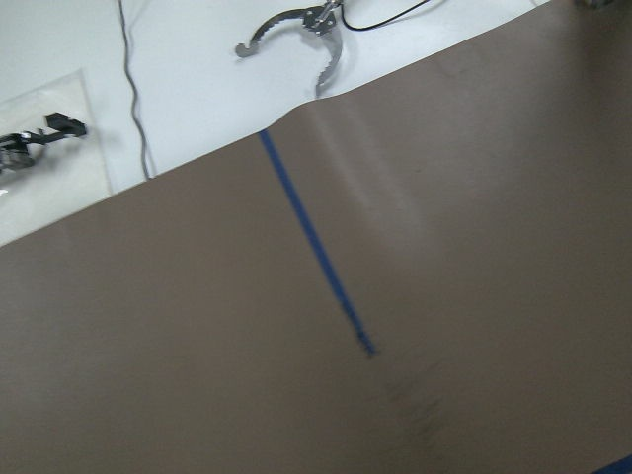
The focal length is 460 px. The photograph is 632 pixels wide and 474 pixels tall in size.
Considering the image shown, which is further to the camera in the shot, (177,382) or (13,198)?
(13,198)

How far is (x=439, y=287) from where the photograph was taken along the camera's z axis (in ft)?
1.30

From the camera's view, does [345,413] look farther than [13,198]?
No

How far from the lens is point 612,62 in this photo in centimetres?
44.0

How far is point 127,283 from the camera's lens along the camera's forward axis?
43.8cm

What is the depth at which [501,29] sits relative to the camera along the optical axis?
1.557 ft

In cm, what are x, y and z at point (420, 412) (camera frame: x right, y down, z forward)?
(8.3, 13.8, 36.7)

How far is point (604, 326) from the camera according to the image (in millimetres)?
367

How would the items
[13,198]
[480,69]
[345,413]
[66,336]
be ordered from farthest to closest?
[13,198] > [480,69] > [66,336] > [345,413]

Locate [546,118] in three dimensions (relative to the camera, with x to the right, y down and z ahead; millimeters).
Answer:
(218, -116, 436)

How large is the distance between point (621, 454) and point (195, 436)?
12.97 inches

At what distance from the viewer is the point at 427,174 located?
43.6 cm

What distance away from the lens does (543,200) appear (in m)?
0.41

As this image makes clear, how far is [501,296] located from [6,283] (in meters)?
0.48

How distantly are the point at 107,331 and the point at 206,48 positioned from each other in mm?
389

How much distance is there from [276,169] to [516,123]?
23.5 centimetres

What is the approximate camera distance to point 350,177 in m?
0.44

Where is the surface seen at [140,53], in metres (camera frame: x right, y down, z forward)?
(-0.244, -0.258, 0.637)

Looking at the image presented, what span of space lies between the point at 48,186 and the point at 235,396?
395 mm

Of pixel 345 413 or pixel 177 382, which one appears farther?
pixel 177 382

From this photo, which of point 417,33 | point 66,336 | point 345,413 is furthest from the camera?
point 417,33

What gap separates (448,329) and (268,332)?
154mm

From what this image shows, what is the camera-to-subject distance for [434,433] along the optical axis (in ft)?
1.19
